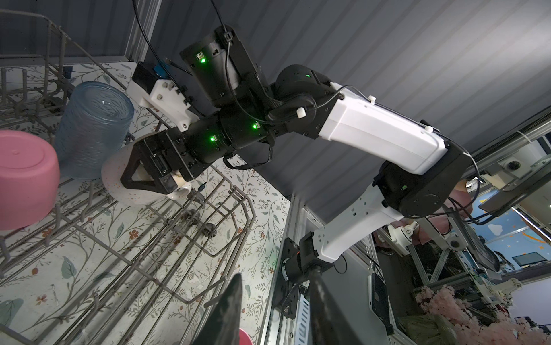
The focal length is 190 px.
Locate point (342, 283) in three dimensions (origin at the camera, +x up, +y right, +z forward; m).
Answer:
(-0.364, 0.234, 0.676)

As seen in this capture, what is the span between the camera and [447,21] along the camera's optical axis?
0.463m

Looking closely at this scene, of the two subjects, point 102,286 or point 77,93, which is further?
point 102,286

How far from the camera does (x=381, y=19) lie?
1.598 feet

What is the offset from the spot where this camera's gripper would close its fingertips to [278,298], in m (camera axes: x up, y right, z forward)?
(-0.236, 0.006, 0.376)

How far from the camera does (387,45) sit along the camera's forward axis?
50.8 centimetres

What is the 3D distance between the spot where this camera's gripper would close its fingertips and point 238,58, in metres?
0.203

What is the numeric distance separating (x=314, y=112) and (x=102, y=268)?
0.390 metres

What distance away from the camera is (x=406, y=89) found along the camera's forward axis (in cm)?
54.5

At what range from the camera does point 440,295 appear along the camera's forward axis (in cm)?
225.1

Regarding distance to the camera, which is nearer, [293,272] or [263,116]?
[263,116]

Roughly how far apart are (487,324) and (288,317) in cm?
268.2

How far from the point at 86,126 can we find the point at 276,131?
10.29 inches

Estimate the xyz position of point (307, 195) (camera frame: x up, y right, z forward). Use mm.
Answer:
(-85, 128, 788)

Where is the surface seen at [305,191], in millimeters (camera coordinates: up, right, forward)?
(-73, 121, 781)

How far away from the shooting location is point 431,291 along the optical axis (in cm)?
246.4

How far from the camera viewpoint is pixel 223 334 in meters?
0.062

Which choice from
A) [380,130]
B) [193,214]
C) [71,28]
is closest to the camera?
[380,130]

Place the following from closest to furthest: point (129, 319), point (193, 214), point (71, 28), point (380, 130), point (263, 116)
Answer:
point (263, 116)
point (380, 130)
point (129, 319)
point (193, 214)
point (71, 28)

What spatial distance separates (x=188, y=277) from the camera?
37.9 centimetres

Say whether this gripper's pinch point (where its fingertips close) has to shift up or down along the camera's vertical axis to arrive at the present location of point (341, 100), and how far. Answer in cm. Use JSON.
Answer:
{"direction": "up", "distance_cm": 13.2}

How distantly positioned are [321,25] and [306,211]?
586 mm

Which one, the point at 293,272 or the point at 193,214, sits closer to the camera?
the point at 193,214

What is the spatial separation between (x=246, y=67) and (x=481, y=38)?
0.616 metres

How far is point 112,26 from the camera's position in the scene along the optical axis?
54.7cm

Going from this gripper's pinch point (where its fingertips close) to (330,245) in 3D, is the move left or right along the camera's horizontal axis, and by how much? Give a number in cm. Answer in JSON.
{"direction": "right", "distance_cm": 12.3}

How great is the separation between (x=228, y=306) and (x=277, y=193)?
664 millimetres
